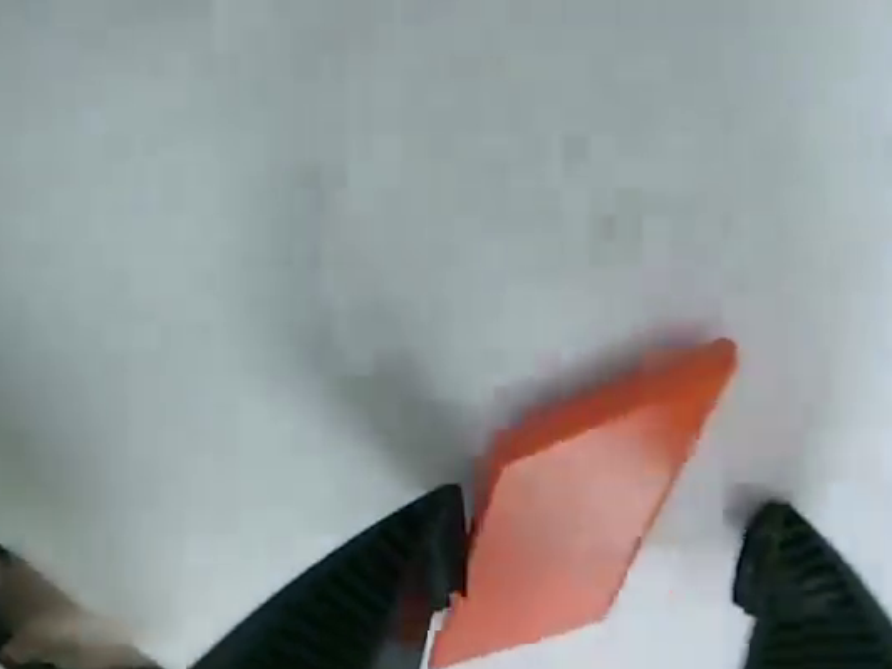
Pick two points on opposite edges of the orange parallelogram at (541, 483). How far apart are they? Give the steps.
Real size ≈ 3.0 cm
Edge pixels: (486, 455), (642, 536)
Apparent size = √((642 − 486)² + (536 − 455)²) = 176 px
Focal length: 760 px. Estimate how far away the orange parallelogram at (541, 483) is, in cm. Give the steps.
Distance from the camera = focal length × real size ÷ apparent size = 760 × 3.0 ÷ 176 = 13.0 cm
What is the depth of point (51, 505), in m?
0.14
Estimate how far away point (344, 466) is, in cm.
13.1
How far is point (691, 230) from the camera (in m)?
0.11
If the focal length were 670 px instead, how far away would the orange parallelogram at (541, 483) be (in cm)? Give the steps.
Distance from the camera = focal length × real size ÷ apparent size = 670 × 3.0 ÷ 176 = 11.4 cm
